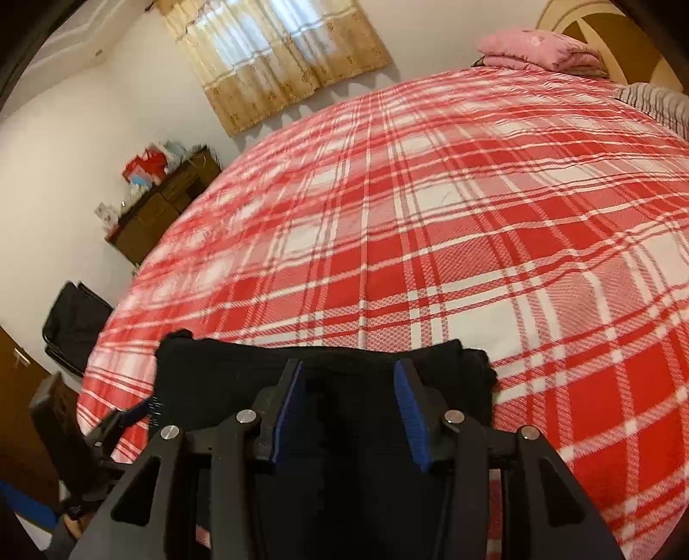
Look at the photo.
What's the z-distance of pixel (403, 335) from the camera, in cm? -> ~16.9 centimetres.
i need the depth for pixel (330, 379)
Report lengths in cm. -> ~14.8 centimetres.
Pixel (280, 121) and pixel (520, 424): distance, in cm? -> ~248.9 centimetres.
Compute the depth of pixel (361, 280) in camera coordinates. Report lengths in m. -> ~0.216 metres.
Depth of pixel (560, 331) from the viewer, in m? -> ~0.112 metres.
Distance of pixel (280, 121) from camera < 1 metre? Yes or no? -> No.
